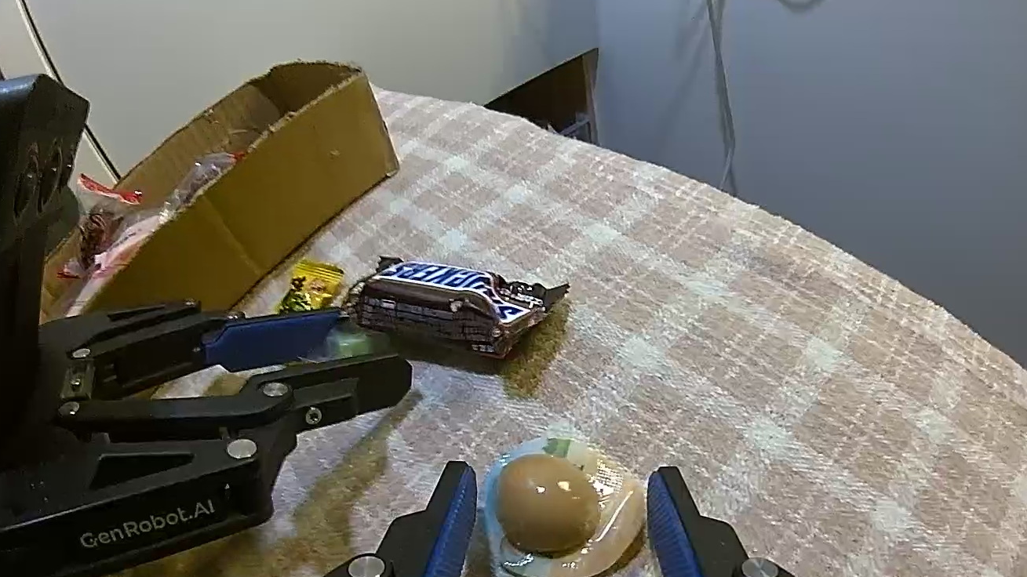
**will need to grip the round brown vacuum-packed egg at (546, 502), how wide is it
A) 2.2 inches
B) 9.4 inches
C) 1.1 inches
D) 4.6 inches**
C

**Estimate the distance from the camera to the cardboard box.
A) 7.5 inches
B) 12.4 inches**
A

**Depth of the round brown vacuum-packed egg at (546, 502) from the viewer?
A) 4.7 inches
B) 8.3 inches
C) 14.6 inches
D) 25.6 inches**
A

